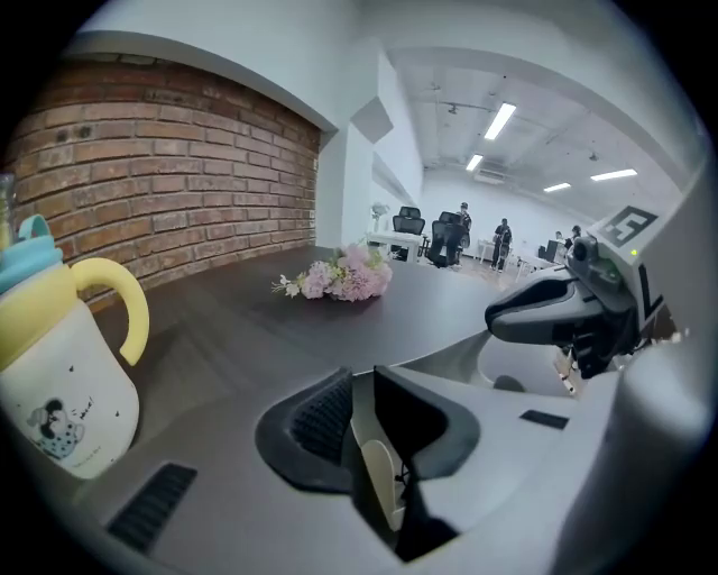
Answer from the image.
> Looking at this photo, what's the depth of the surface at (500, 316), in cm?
12.5 cm
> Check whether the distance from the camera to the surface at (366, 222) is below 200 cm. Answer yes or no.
yes
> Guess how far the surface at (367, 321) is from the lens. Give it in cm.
25.2 cm
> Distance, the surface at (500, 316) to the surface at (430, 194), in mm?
5410 mm
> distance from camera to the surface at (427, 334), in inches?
9.2 in
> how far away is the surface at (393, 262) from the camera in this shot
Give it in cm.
61.2 cm
